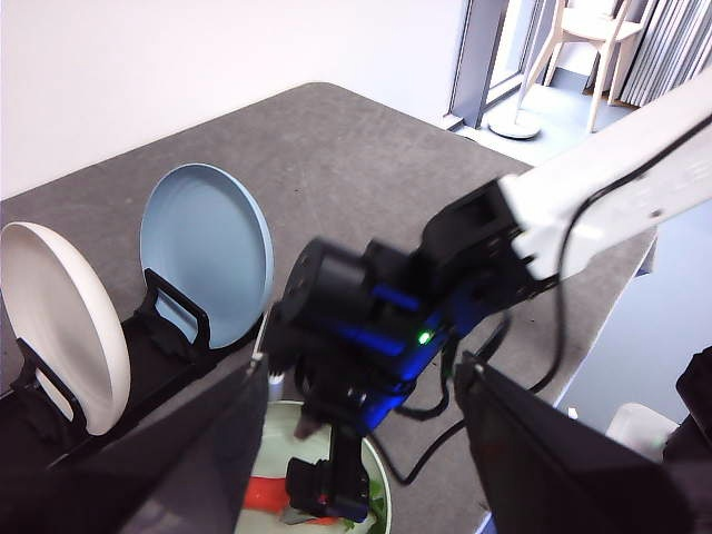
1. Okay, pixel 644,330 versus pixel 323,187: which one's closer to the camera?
pixel 323,187
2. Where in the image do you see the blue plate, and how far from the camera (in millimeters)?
208,261, 579 mm
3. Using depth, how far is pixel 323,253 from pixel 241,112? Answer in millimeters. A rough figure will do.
857
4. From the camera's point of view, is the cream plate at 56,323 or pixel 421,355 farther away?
cream plate at 56,323
